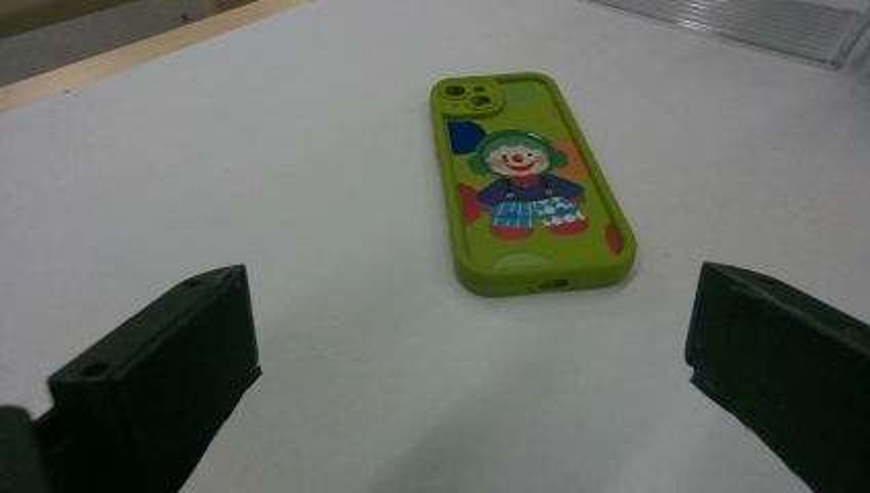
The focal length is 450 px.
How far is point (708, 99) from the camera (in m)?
0.27
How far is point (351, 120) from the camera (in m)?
0.27
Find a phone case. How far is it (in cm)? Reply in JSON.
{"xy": [542, 237], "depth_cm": 18.9}
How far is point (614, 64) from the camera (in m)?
0.30
